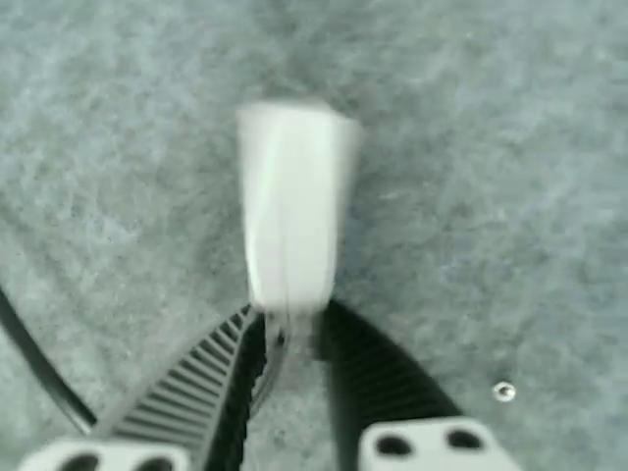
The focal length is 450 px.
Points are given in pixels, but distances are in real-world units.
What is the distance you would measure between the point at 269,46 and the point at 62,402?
0.416 ft

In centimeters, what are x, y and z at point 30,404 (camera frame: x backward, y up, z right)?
(-14.5, -5.6, -8.9)

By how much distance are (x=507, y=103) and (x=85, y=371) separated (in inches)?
5.71

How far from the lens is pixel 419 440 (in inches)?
2.80

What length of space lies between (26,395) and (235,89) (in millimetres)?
119

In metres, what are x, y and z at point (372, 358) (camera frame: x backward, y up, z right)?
(-0.096, -0.027, 0.015)

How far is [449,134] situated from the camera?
117 millimetres

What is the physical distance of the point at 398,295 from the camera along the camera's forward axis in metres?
0.121

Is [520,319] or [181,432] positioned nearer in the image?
[181,432]

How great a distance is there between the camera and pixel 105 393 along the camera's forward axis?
14.0 cm

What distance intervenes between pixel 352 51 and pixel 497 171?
0.163 ft

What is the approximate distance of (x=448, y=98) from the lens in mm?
116

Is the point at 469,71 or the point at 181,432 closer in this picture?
the point at 181,432

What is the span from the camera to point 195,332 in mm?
133

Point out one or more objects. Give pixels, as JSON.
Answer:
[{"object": "blurred white plug", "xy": [294, 201]}]

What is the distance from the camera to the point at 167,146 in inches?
5.22

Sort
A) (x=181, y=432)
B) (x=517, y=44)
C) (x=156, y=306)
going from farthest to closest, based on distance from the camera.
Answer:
(x=156, y=306)
(x=517, y=44)
(x=181, y=432)

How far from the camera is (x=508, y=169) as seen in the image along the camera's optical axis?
0.115 m
